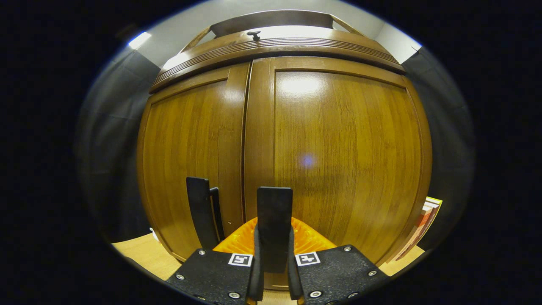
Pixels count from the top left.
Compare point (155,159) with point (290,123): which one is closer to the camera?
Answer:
point (290,123)
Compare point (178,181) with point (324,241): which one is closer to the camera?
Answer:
point (324,241)
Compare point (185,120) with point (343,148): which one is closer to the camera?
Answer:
point (343,148)
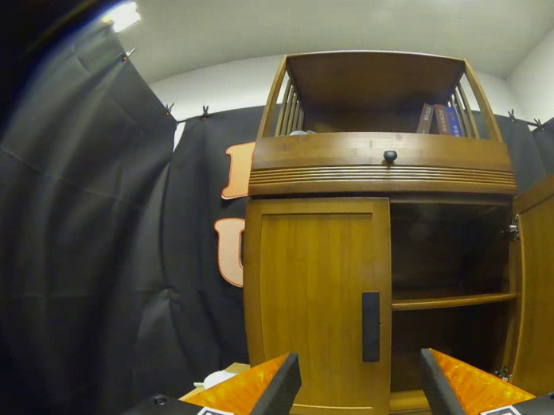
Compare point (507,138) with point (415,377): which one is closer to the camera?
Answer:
point (415,377)
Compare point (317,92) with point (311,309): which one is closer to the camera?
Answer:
point (311,309)
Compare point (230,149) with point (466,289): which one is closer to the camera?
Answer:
point (466,289)
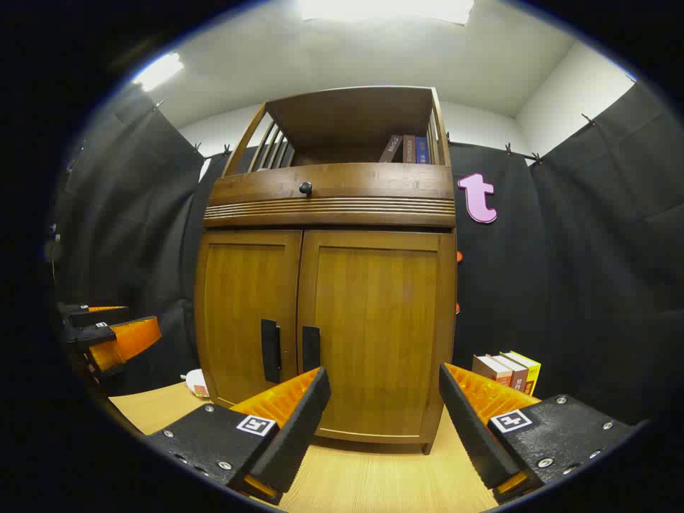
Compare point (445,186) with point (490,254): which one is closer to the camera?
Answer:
point (445,186)
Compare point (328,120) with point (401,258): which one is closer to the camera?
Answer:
point (401,258)
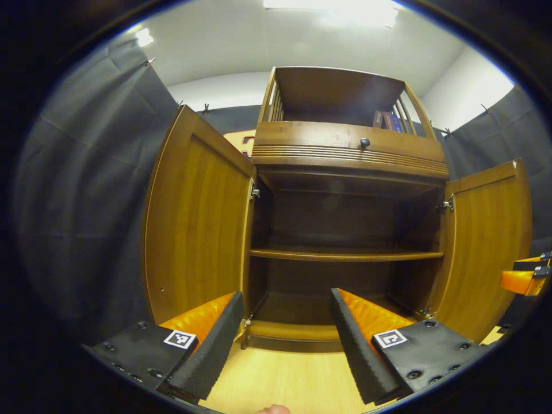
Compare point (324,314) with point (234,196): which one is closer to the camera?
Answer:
point (234,196)
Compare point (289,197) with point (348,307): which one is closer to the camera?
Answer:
point (348,307)
